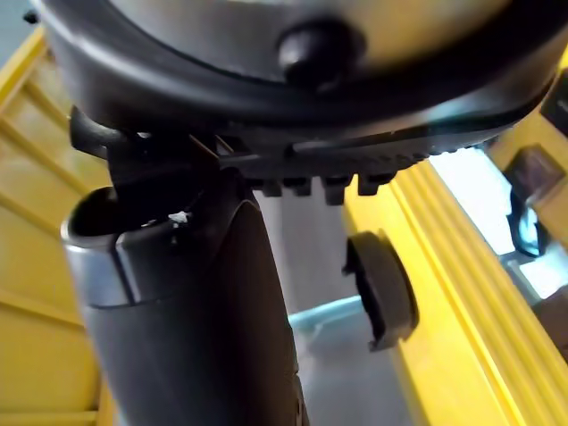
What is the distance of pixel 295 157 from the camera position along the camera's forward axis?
0.083m

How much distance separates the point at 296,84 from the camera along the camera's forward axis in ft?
0.176

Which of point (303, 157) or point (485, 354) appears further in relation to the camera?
point (485, 354)

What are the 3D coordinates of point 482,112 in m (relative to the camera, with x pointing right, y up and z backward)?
(0.045, 0.023, -0.061)

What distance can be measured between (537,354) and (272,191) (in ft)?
0.439

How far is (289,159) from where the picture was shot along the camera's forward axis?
0.083m

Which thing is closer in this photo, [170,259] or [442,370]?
[170,259]

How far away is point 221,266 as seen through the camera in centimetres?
5.6

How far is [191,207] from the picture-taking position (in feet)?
0.190

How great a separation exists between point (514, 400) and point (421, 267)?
0.216 feet

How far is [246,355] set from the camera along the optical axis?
0.062 m

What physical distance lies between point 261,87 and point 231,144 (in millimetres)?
27

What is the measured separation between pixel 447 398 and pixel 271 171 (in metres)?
0.173

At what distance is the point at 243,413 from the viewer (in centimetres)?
6.2

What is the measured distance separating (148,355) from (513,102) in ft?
0.315

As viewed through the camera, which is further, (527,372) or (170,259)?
(527,372)

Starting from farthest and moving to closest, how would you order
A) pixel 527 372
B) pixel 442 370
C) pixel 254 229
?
pixel 442 370 → pixel 527 372 → pixel 254 229

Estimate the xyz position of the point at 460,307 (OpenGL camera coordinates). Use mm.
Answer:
(81, -44, -122)

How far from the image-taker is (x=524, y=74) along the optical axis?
5.4 cm

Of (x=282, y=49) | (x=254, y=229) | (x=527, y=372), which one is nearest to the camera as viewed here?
(x=282, y=49)

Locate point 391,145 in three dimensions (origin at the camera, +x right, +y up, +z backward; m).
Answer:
(0.029, 0.018, -0.071)

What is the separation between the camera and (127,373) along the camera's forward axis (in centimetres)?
5.6

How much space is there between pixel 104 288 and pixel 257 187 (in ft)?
0.238
